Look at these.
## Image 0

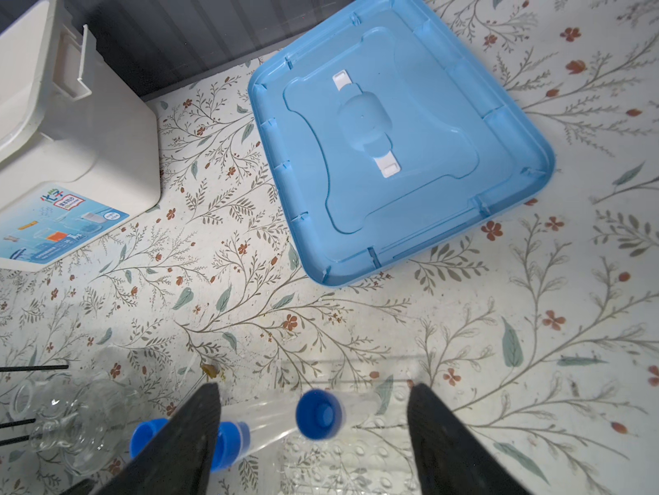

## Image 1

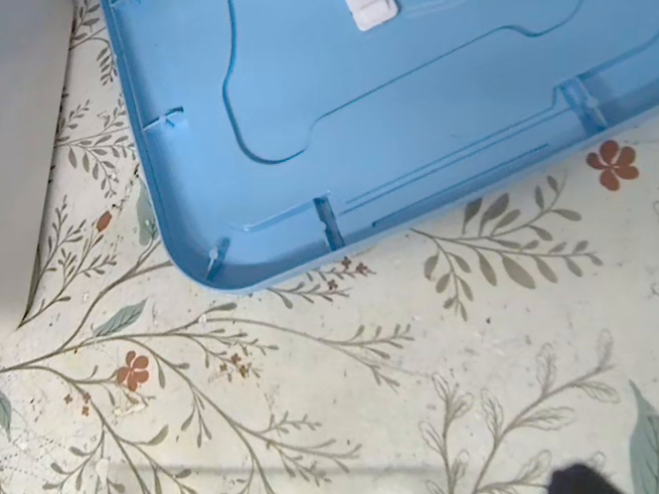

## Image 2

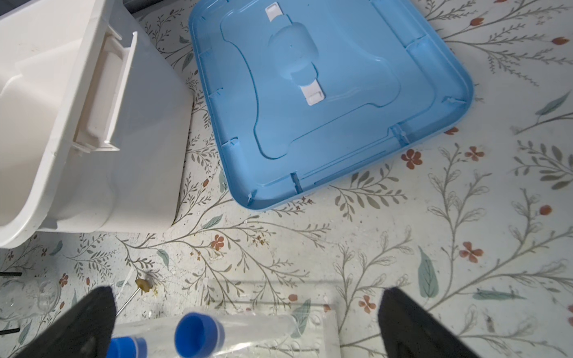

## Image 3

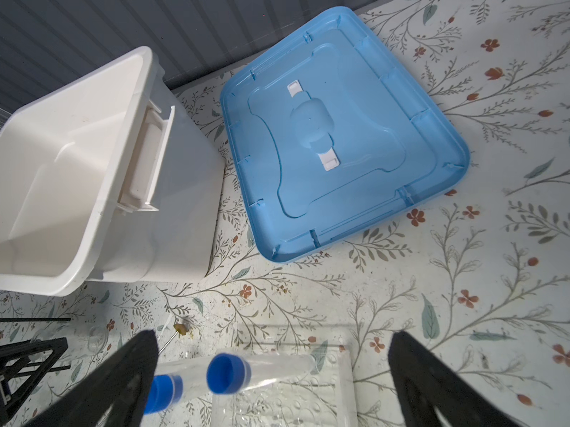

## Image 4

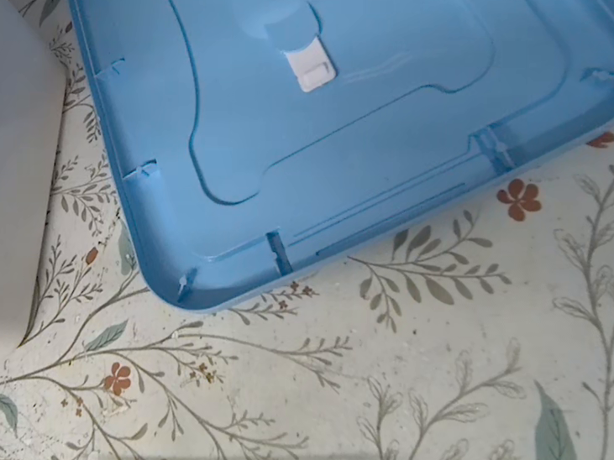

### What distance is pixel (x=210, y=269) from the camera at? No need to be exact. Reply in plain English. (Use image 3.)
I'd estimate 33 centimetres.

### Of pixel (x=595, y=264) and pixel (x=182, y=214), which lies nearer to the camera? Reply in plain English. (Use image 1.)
The closer one is pixel (x=595, y=264).

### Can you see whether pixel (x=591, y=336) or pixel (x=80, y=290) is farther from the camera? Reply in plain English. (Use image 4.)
The farther one is pixel (x=80, y=290).

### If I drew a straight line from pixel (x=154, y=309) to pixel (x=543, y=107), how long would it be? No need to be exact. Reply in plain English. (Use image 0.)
It comes to 48 centimetres.

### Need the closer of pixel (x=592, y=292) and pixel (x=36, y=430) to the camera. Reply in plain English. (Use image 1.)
Pixel (x=592, y=292), I think.

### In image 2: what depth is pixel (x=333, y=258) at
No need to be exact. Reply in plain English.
Estimated at 27 centimetres.

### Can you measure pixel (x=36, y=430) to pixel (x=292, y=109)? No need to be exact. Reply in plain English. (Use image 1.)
Looks like 18 centimetres.

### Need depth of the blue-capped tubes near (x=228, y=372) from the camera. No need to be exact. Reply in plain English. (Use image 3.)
It's roughly 11 centimetres from the lens.

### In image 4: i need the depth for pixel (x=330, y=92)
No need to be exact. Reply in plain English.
It's about 30 centimetres away.

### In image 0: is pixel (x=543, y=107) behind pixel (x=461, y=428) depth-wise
Yes

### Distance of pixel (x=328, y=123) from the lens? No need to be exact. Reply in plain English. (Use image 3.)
Roughly 32 centimetres.

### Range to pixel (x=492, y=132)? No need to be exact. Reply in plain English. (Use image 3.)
Estimated at 25 centimetres.

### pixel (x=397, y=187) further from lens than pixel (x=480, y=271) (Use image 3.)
Yes

